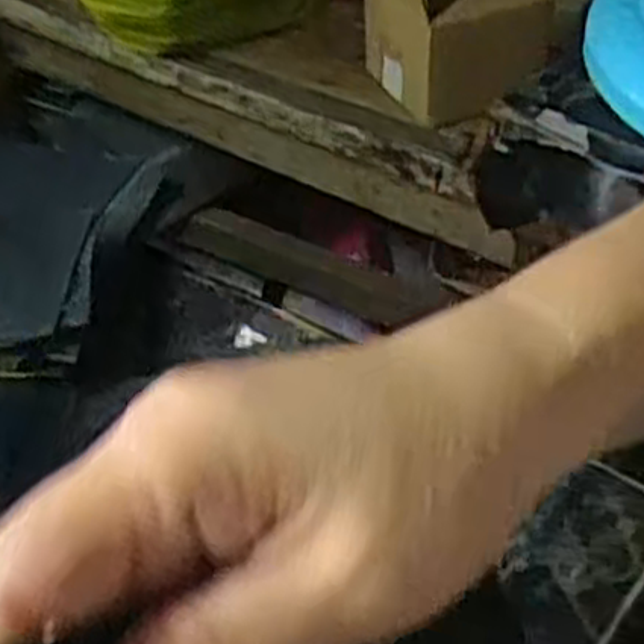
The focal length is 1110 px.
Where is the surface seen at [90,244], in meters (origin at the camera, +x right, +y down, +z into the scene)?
(-0.094, -0.031, 0.448)

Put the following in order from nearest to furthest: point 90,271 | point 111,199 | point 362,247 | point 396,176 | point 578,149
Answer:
point 90,271, point 111,199, point 578,149, point 396,176, point 362,247

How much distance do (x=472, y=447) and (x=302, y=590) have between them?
0.040m

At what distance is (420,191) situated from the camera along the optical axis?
1055 mm

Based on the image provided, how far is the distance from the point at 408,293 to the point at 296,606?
1080mm

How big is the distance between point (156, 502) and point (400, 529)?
0.043 m

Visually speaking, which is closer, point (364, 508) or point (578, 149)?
point (364, 508)

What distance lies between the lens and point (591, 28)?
738mm

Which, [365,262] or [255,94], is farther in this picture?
[365,262]

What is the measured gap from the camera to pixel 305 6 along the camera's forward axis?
1.136 meters

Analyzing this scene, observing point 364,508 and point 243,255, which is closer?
point 364,508

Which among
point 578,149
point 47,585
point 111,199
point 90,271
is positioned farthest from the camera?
point 578,149

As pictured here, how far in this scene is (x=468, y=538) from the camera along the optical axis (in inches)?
8.10

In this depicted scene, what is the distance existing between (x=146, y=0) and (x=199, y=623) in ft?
3.199

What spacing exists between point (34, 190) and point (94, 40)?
826 millimetres

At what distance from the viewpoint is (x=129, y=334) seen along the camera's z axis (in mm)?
432

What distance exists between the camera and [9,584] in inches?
6.90

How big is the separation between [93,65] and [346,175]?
353 millimetres

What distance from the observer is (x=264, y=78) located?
1.143 m

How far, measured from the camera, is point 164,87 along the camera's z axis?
119.4 centimetres

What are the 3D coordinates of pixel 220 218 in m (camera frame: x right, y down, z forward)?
(-0.127, -0.129, 1.390)

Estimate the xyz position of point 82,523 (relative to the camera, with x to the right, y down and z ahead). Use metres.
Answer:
(-0.039, 0.033, 0.180)

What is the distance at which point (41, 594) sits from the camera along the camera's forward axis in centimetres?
17.7
